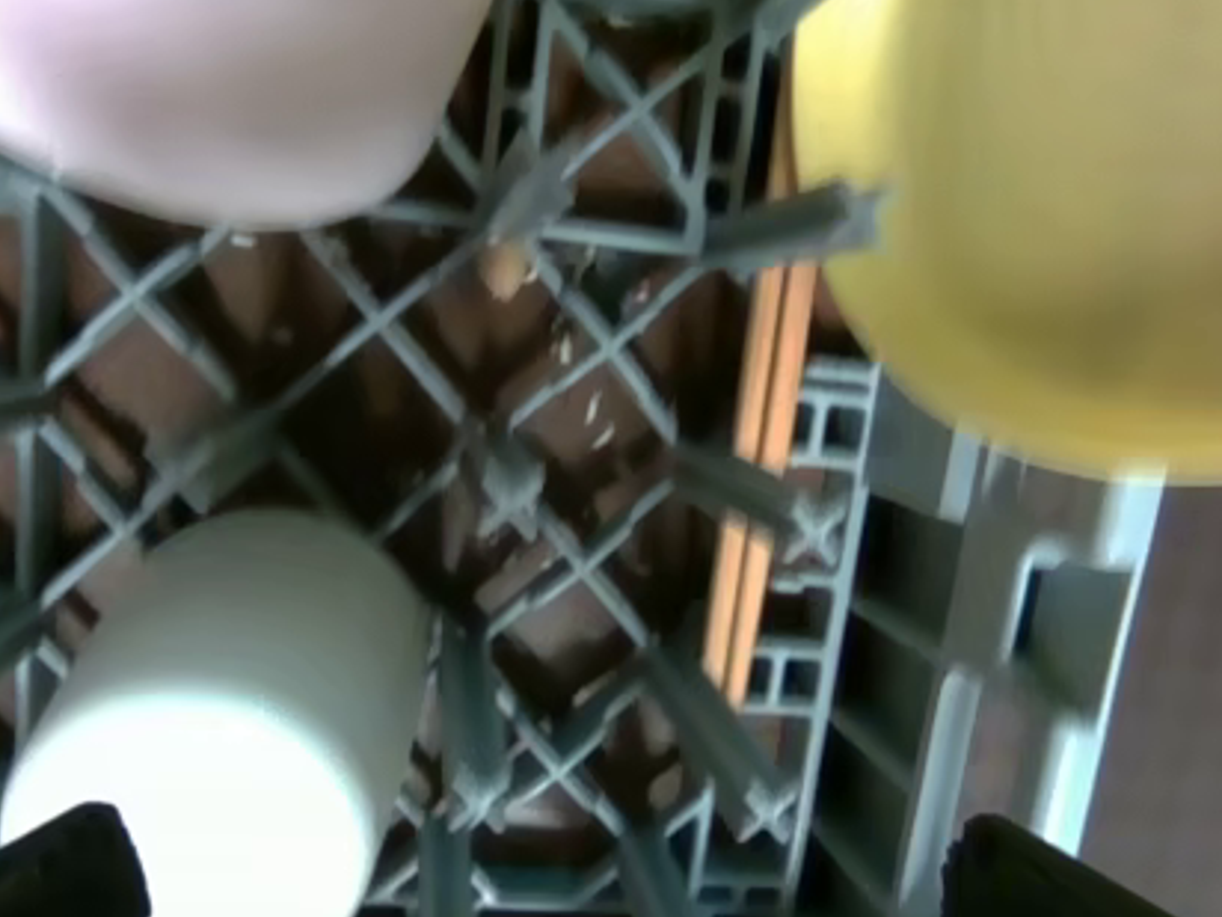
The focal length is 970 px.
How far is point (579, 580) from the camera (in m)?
0.256
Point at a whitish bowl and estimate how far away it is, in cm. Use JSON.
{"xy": [155, 87], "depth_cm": 13.2}
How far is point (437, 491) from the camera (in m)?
0.236
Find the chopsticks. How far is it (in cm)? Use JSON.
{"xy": [784, 381], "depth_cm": 23.2}
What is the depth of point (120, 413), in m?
0.234
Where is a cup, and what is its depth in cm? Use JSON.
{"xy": [215, 784], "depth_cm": 14.4}
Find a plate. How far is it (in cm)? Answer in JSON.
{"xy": [1161, 221], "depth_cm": 15.5}
